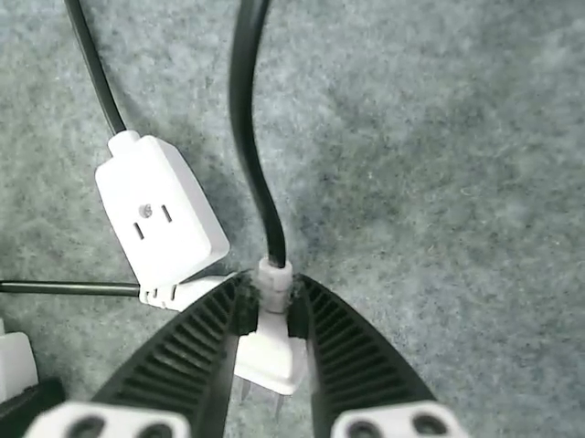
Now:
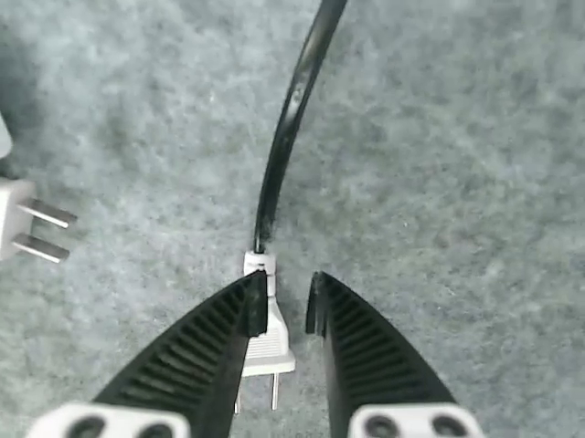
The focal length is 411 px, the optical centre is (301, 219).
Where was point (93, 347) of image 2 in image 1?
[298, 414]
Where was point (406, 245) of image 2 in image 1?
[569, 262]
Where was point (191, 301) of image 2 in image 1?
hidden
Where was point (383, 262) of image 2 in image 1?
[551, 283]
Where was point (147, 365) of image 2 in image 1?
on the gripper
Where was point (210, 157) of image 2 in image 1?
[375, 221]
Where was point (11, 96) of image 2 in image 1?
[225, 209]
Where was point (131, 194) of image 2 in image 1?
[317, 265]
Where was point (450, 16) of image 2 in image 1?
[547, 68]
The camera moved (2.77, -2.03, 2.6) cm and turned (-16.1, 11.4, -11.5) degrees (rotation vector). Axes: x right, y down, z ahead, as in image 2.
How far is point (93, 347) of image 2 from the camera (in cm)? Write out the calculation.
Same point in image 1: (298, 414)
Lens distortion: small
With the camera's turn undone = (298, 414) rotated by (16.1, -11.4, 11.5) degrees = (193, 278)
Disparity in x = 193 − 93 = 100 px
Pixels from centre = 193 − 301 = -108 px
Depth = (focal length × move right − pixels from centre × move ahead) / disparity = (411 × 2.77 − (-108) × 2.6) / 100 = (1138.47 − (-280.8)) / 100 = 1419.27 / 100 = 14.2 cm
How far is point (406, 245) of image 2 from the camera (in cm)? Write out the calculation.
Same point in image 1: (569, 262)
Lens distortion: small
With the camera's turn undone = (569, 262) rotated by (16.1, -11.4, 11.5) degrees = (462, 187)
Disparity in y = 187 − 245 = -58 px
Pixels from centre = 187 − 219 = -32 px
Depth = (focal length × move down − pixels from centre × move ahead) / disparity = (411 × (-2.03) − (-32) × 2.6) / (-58) = (-834.33 − (-83.2)) / (-58) = -751.13 / (-58) = 13.0 cm
